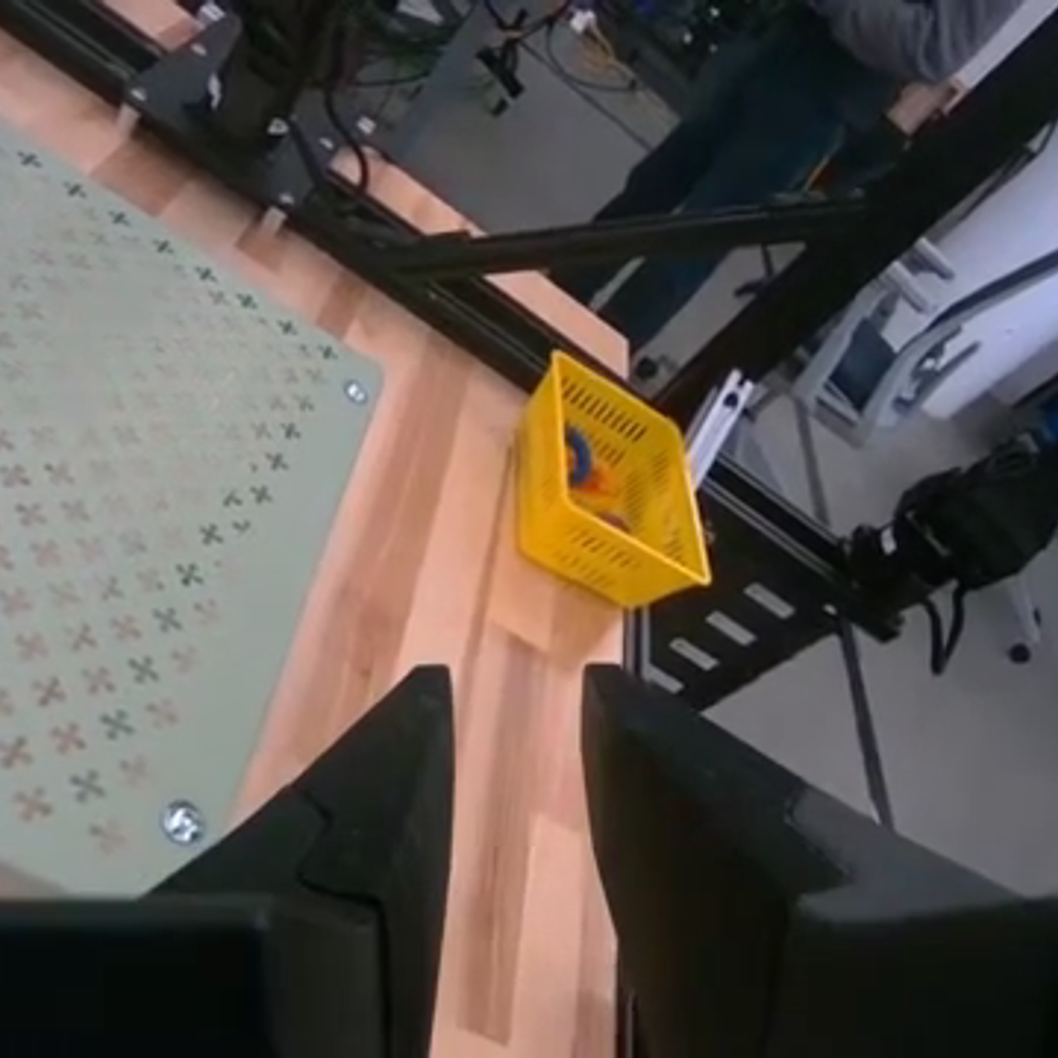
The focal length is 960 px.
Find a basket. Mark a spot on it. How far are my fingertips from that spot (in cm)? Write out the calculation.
Where the fingertips would meet: at (526, 705), depth ~ 11.0 cm
Basket: at (639, 562), depth ~ 56.2 cm
Ahead = object depth - fingertip depth = 56.2 - 11.0 = 45.2 cm
Right of the fingertips ~ 10.9 cm
Down from the fingertips ~ -0.5 cm
Straight-line distance = sqrt(ahead**2 + right**2 + down**2) = sqrt(45.2**2 + 10.9**2 + (-0.5)**2) = 46.5 cm
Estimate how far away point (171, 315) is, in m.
0.30
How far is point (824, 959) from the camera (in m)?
0.05
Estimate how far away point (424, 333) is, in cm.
66.4
